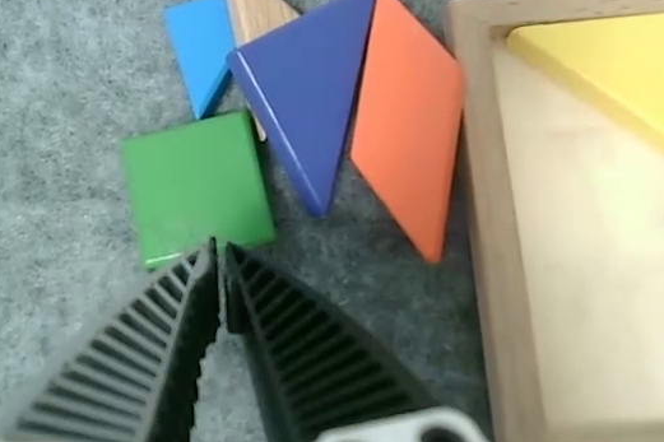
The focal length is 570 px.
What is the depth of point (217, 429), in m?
0.144
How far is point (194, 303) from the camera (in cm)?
10.8
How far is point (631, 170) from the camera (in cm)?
14.5
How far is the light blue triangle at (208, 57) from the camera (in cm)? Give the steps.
Real size ≈ 2.8 cm
Edges: (192, 0), (219, 97)
Apparent size = √((219 − 192)² + (97 − 0)²) = 101 px
Distance = focal length × real size ÷ apparent size = 570 × 2.8 ÷ 101 = 15.8 cm
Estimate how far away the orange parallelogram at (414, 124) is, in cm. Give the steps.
Real size ≈ 2.5 cm
Edges: (356, 117), (458, 131)
Apparent size = √((458 − 356)² + (131 − 117)²) = 103 px
Distance = focal length × real size ÷ apparent size = 570 × 2.5 ÷ 103 = 13.8 cm
